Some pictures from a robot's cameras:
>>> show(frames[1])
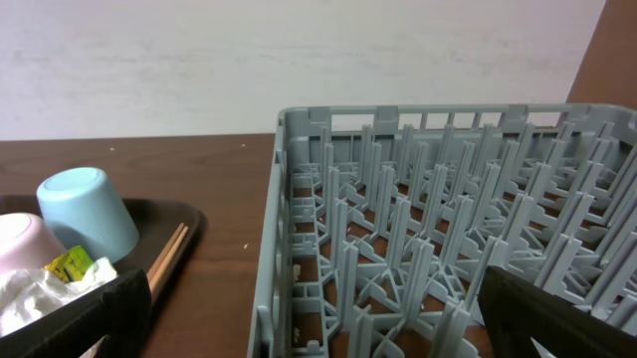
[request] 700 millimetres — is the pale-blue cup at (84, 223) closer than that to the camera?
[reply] yes
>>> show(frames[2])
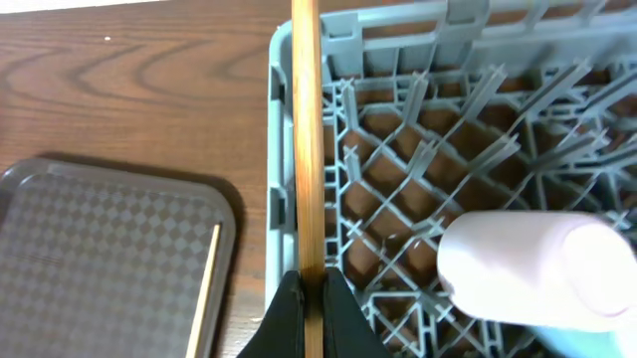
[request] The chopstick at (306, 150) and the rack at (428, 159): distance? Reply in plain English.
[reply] Around 171 millimetres, point to point.
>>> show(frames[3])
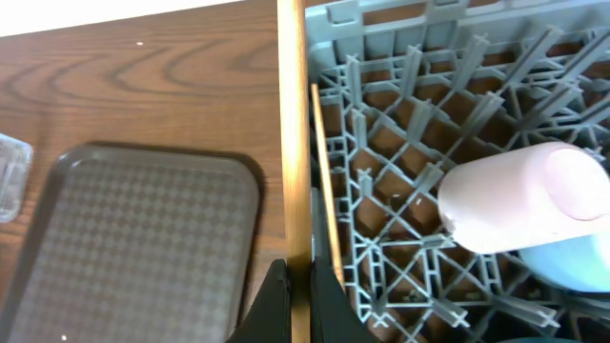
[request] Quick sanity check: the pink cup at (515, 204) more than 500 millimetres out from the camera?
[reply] no
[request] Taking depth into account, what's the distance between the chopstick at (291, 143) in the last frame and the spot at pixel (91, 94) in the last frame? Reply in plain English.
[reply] Best guess: 488 millimetres.
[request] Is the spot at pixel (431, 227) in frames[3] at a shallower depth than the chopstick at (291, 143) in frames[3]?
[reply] no
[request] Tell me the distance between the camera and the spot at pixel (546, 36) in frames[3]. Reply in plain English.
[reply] The depth is 250 millimetres.
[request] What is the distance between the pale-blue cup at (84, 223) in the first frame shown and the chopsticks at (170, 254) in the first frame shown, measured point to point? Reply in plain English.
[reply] The distance is about 79 millimetres.
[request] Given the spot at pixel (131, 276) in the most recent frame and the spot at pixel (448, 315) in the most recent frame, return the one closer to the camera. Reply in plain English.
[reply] The spot at pixel (448, 315) in the most recent frame sits closer.
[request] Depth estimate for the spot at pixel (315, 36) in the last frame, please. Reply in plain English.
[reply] Looks like 313 millimetres.
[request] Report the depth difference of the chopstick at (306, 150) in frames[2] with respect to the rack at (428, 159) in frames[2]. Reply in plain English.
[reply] My estimate is -149 millimetres.
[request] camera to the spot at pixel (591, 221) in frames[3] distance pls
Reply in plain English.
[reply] Looks like 173 millimetres.
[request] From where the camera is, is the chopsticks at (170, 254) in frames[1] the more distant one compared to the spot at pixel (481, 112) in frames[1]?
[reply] no
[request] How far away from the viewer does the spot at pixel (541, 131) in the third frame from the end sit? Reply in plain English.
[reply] Approximately 453 millimetres.
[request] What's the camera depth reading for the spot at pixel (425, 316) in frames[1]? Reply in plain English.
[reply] The depth is 259 millimetres.
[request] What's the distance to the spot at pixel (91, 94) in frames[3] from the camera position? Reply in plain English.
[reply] 450 millimetres.
